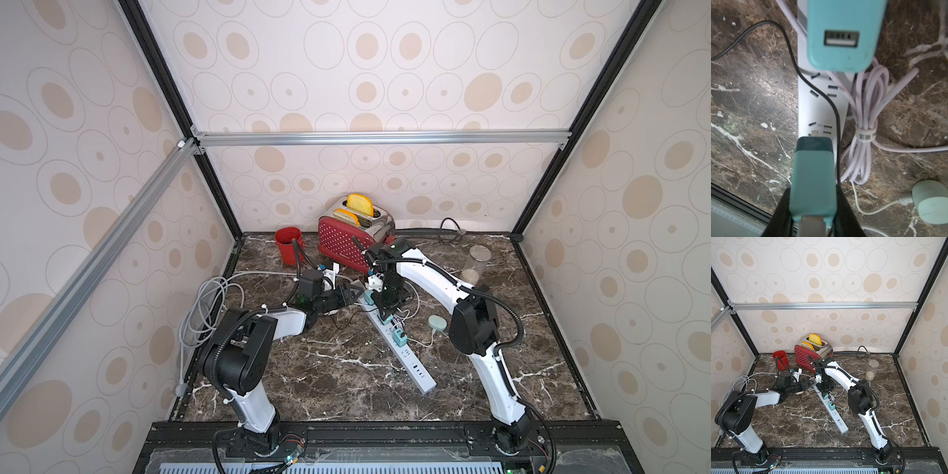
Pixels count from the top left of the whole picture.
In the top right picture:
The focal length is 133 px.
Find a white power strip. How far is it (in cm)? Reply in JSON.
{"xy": [819, 113], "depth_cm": 11.7}
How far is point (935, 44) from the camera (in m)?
0.104
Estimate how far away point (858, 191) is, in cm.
21.0
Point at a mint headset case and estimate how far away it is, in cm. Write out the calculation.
Location: (934, 202)
Endpoints: (924, 180), (945, 224)
Size in pixels = √((945 - 924)² + (224 - 180)²) = 49 px
Physical size ≈ 6.0 cm
Distance = focal length · physical size / size in pixels = 133 · 6.0 / 49 = 16.3 cm
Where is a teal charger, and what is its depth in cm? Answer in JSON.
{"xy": [813, 170], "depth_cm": 8.0}
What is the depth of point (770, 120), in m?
0.170
